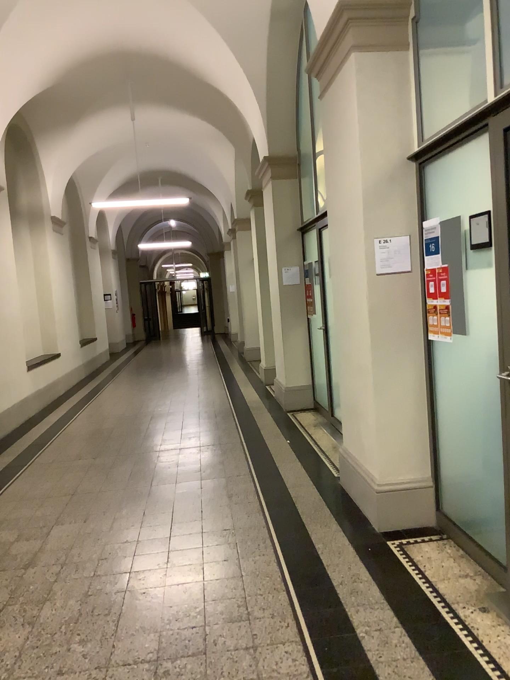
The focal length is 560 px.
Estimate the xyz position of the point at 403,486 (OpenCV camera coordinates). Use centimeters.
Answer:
(90, 92, 339)

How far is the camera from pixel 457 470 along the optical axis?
346 cm

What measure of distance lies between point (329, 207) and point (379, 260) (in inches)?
27.1

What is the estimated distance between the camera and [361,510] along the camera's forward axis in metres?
3.59

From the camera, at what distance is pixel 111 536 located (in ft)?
11.5

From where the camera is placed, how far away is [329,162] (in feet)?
11.9

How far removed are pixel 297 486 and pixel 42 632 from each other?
2061mm

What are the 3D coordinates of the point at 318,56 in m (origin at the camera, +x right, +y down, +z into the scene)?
(0.39, -1.68, 3.43)

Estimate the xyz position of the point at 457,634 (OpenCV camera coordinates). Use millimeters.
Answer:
(833, 1240, 2314)

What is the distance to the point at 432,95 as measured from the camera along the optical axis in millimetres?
3289

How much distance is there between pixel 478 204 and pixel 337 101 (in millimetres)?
1221

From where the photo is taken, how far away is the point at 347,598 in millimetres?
2643

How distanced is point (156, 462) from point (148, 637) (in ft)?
8.17

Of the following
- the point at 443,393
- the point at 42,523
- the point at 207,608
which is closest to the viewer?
the point at 207,608

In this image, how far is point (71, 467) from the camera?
4949mm

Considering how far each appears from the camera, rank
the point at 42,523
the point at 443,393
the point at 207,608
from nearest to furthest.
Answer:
the point at 207,608
the point at 443,393
the point at 42,523

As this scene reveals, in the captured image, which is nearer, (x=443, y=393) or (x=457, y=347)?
(x=457, y=347)

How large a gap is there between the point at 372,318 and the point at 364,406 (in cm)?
54

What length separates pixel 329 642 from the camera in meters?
2.34

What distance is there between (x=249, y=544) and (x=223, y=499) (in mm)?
742

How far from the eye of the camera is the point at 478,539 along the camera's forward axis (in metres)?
3.08

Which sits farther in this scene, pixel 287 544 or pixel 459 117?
pixel 287 544
